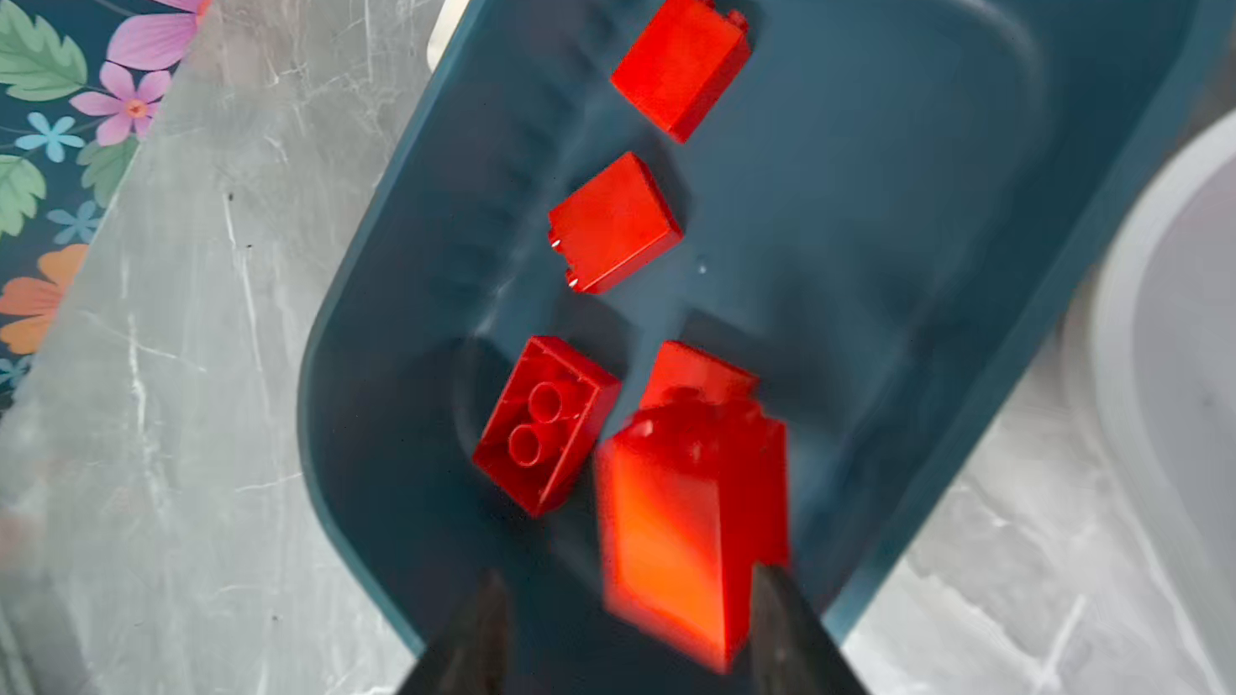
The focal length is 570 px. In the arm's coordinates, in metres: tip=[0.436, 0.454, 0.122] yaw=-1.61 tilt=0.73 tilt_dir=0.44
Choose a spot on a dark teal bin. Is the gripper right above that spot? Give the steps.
Dark teal bin: at (1088, 50)
Going straight down, the gripper lands at: (735, 502)
Offset right in the image ≈ 0.094 m
Offset up in the image ≈ 0.112 m
Image right, in the arm's axes = (cos(yaw), sin(yaw)) = (cos(-1.61), sin(-1.61)) = (-0.039, -0.999)
Image up, in the arm's axes = (-sin(yaw), cos(yaw)) = (0.999, -0.039)
Move = offset right × image right + offset up × image up = 0.094 × (-0.039, -0.999) + 0.112 × (0.999, -0.039) = (0.108, -0.098) m
Goal = tip + move = (0.436, 0.454) + (0.108, -0.098) = (0.544, 0.356) m
Length of the move = √(0.108² + (-0.098)²) = 0.146 m
Lined up (within 0.02 m)? 0.146 ≥ 0.02, so no
